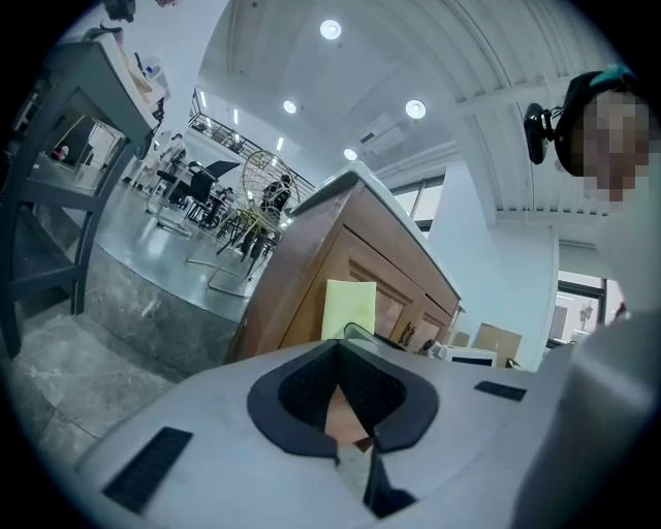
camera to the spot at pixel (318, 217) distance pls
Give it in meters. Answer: 0.27 meters
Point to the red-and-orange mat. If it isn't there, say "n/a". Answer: n/a
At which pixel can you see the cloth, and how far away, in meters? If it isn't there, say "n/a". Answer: (349, 309), 0.21 meters
